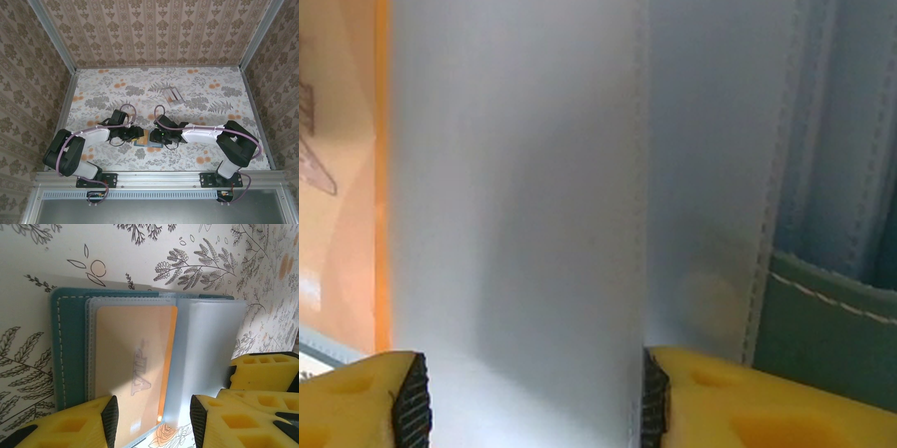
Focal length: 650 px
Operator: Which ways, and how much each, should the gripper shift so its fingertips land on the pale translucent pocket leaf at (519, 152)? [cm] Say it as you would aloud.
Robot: zero centimetres to the left, three centimetres up, two centimetres forward
